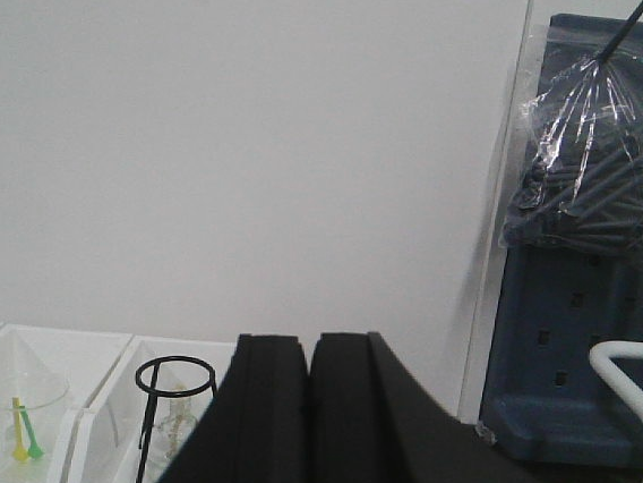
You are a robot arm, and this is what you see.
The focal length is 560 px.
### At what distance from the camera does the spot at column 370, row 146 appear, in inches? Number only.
28.1

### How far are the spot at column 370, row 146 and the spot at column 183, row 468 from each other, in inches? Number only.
26.0

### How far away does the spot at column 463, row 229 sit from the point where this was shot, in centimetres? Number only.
74.5

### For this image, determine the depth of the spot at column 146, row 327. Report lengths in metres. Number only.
0.762

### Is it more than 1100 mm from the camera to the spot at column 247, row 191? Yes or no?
No.

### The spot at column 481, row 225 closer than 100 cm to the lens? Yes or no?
Yes.

